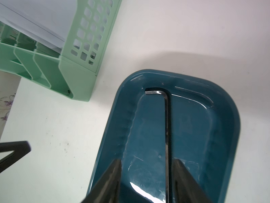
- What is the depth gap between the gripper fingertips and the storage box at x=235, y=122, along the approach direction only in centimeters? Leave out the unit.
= 4.2
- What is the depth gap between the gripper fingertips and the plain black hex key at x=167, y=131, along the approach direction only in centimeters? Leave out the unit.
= 9.6
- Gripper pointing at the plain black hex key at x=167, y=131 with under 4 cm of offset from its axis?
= no
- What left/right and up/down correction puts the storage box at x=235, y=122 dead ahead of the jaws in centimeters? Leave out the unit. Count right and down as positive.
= [+10.1, -1.1]
